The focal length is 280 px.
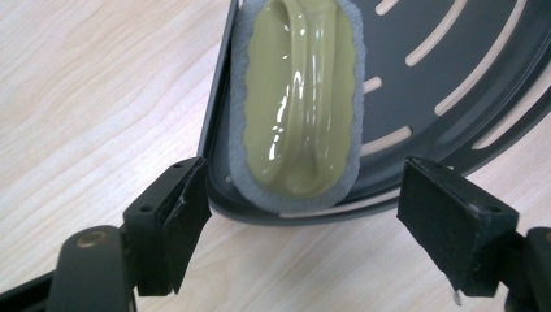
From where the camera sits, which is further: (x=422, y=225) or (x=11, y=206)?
(x=11, y=206)

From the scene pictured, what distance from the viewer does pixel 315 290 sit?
19.6 centimetres

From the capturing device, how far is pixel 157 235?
66 millimetres

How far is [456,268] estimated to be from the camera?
0.073 metres

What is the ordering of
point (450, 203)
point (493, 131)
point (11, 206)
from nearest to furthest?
point (450, 203)
point (11, 206)
point (493, 131)

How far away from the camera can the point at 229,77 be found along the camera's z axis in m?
0.179

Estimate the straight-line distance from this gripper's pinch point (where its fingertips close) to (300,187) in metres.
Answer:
0.039

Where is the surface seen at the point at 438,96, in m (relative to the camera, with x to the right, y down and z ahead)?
(0.114, -0.042, 0.197)

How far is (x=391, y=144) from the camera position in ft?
0.643

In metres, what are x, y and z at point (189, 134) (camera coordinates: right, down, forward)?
(-0.057, -0.014, 0.186)

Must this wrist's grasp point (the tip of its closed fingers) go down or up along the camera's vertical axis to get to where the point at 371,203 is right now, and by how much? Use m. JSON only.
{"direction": "down", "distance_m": 0.023}

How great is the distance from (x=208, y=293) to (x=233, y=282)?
18 millimetres

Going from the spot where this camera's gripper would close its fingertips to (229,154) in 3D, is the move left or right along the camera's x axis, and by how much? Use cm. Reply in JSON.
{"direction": "left", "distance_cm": 3.7}

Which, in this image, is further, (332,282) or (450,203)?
(332,282)

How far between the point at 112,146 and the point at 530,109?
26.5 cm

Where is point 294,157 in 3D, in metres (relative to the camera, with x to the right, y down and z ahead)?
(0.010, 0.001, 0.147)

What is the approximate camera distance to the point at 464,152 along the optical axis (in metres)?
0.185

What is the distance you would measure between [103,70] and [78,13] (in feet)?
0.125

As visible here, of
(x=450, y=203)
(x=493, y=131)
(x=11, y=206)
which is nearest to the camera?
(x=450, y=203)

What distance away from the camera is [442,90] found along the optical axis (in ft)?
0.647

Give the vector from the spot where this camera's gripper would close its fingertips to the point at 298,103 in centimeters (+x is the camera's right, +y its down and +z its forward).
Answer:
(0.2, -3.4, 2.8)

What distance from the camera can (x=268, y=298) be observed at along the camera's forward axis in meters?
0.193

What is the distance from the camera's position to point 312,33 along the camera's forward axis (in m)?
0.143

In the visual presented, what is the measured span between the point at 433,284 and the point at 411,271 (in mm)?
20

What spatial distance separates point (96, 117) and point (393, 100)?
0.198 m

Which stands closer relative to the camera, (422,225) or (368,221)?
(422,225)

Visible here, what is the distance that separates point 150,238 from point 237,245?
131 millimetres
